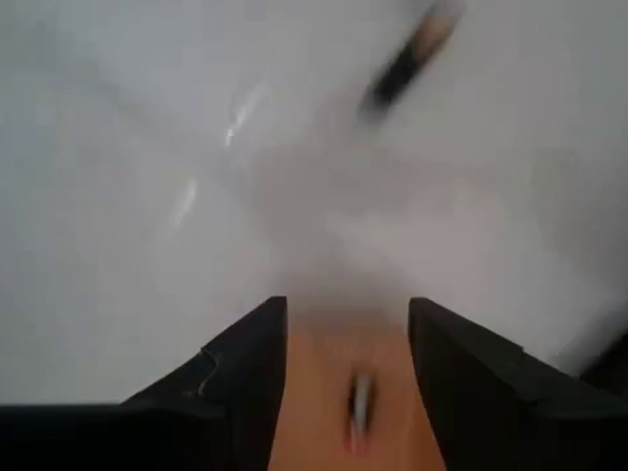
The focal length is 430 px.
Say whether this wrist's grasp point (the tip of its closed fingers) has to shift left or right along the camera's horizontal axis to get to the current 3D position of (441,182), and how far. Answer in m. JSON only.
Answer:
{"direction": "right", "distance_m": 0.052}

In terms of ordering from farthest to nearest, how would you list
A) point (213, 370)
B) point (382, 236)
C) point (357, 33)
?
point (382, 236) → point (357, 33) → point (213, 370)

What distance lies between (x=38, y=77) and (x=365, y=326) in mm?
214

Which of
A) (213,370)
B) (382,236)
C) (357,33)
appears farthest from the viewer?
(382,236)

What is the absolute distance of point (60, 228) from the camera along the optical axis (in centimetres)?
23.6

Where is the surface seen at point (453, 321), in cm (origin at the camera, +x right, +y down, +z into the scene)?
(2.9, 1.8, 8.7)

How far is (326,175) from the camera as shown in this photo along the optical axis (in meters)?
0.212

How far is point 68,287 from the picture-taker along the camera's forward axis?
0.805 ft

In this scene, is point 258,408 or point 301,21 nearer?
point 258,408

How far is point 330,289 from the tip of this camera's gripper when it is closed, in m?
0.118

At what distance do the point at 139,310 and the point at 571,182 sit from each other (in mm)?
237

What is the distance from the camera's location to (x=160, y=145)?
0.218m

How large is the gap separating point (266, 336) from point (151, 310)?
0.187 metres

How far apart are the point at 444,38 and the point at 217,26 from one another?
0.104 metres

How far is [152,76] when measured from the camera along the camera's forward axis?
0.686ft

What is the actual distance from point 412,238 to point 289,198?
66 mm

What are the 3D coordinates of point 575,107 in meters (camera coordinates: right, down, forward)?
(0.118, -0.058, 0.191)

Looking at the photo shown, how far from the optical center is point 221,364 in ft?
0.222

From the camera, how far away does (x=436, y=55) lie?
19.2 centimetres

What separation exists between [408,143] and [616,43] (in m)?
0.096

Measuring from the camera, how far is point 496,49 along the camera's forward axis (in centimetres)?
18.9

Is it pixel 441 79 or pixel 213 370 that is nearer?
pixel 213 370

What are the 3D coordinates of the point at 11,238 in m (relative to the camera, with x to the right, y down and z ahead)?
(-0.175, 0.002, 0.242)

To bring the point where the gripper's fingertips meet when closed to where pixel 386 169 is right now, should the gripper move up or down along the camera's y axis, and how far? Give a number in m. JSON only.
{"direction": "up", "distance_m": 0.051}

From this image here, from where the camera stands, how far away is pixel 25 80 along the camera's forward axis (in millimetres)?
217

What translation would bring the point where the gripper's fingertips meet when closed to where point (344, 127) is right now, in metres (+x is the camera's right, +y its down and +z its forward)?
(0.005, -0.071, 0.096)

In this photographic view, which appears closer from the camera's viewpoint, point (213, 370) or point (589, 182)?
point (213, 370)
